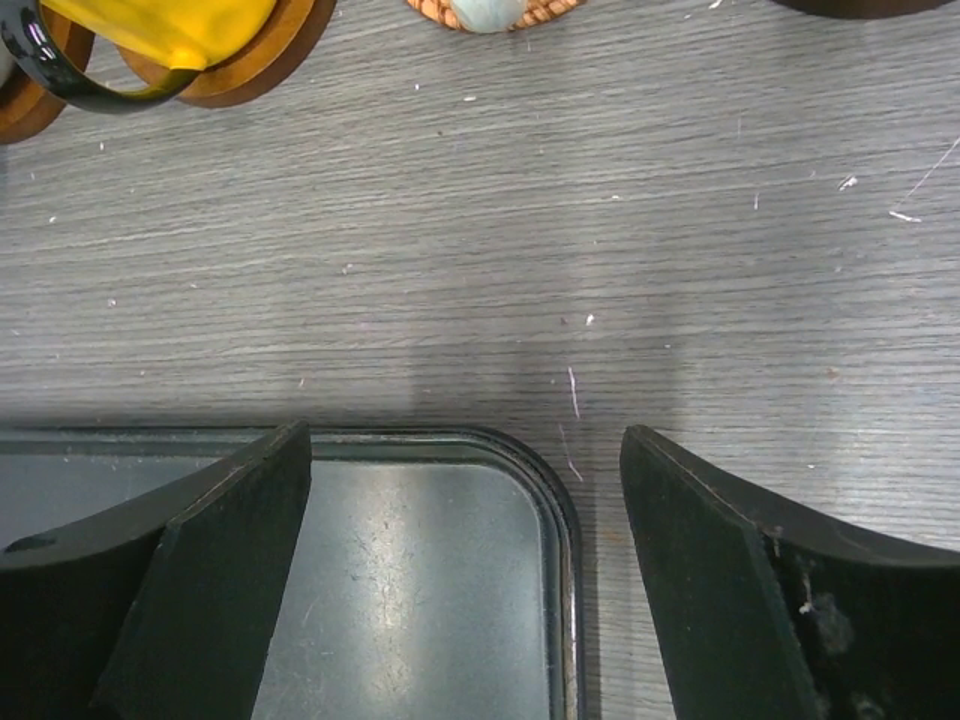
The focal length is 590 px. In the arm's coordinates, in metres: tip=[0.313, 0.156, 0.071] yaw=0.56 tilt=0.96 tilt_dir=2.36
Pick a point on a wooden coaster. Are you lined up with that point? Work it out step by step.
Wooden coaster: at (285, 41)
Going straight down, the gripper lands at: (501, 429)
Gap right in the image ≈ -0.085 m
Gap up in the image ≈ 0.144 m
Image right, in the arm's axes = (cos(yaw), sin(yaw)) = (cos(0.56), sin(0.56)) = (0.847, 0.531)
Image up, in the arm's axes = (-sin(yaw), cos(yaw)) = (-0.531, 0.847)
Move = gap right × image right + gap up × image up = -0.085 × (0.847, 0.531) + 0.144 × (-0.531, 0.847) = (-0.148, 0.077) m
Goal = tip + move = (0.313, 0.156) + (-0.148, 0.077) = (0.165, 0.233) m
Length of the move = √((-0.148)² + 0.077²) = 0.167 m
Lined up (within 0.02 m)? 0.167 ≥ 0.02, so no
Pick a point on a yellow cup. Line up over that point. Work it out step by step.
Yellow cup: at (182, 33)
Going straight down, the gripper lands at: (501, 429)
Gap right in the image ≈ -0.111 m
Gap up in the image ≈ 0.138 m
Image right, in the arm's axes = (cos(yaw), sin(yaw)) = (cos(0.56), sin(0.56)) = (0.847, 0.531)
Image up, in the arm's axes = (-sin(yaw), cos(yaw)) = (-0.531, 0.847)
Move = gap right × image right + gap up × image up = -0.111 × (0.847, 0.531) + 0.138 × (-0.531, 0.847) = (-0.167, 0.058) m
Goal = tip + move = (0.313, 0.156) + (-0.167, 0.058) = (0.146, 0.214) m
Length of the move = √((-0.167)² + 0.058²) = 0.177 m
Lined up to begin with (within 0.02 m)? 0.177 ≥ 0.02, so no
